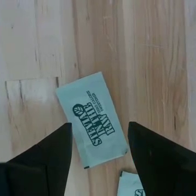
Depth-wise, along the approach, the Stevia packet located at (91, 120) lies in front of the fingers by 1.7 cm.
